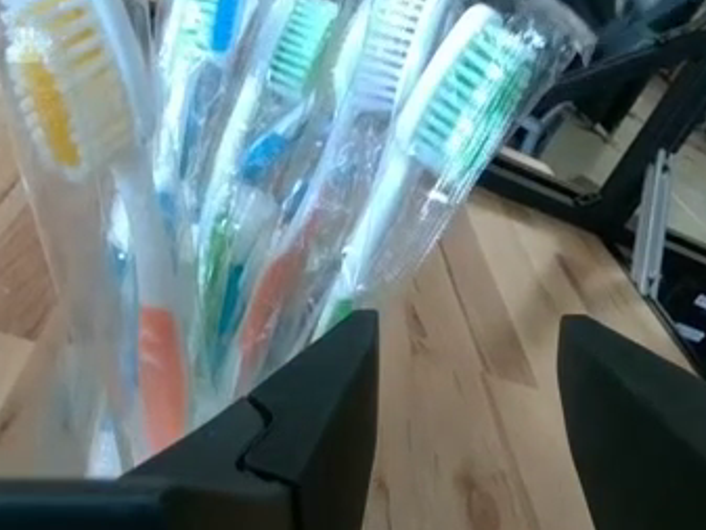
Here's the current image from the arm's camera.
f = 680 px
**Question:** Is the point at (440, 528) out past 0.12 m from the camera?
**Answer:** yes

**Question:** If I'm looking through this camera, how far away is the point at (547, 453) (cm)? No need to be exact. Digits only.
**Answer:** 35

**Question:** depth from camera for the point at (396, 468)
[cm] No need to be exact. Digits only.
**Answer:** 30

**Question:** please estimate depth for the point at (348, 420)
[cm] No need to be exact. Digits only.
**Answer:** 8

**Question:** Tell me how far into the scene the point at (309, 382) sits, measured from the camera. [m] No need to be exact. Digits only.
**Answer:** 0.08

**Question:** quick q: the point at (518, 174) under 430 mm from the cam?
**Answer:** no

